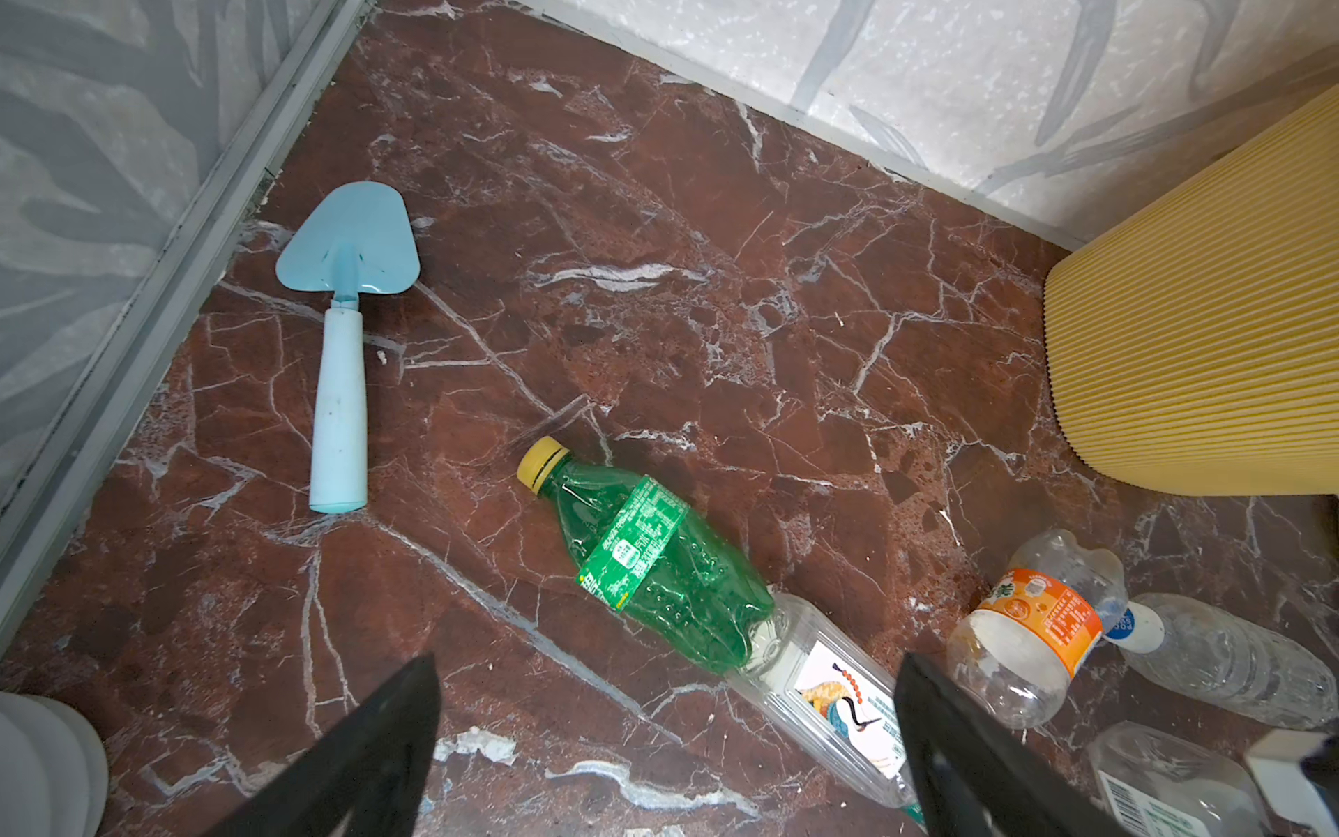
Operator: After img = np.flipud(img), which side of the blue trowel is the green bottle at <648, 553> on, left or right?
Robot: right
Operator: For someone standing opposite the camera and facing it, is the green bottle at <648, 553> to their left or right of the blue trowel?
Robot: left
